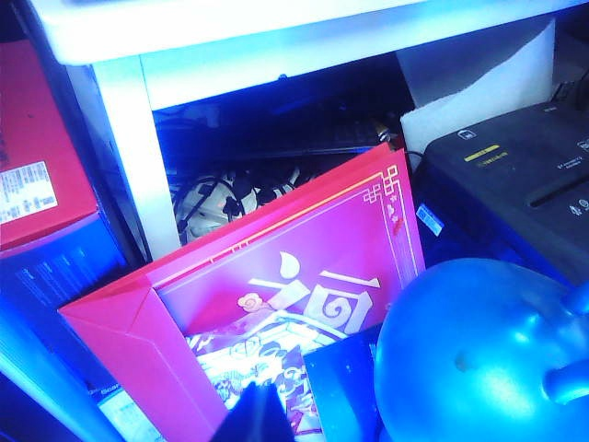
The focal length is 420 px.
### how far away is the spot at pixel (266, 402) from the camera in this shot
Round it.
roughly 4 in

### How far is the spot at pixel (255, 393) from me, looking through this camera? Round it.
roughly 4 in

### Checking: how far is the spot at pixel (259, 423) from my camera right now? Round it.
roughly 3 in

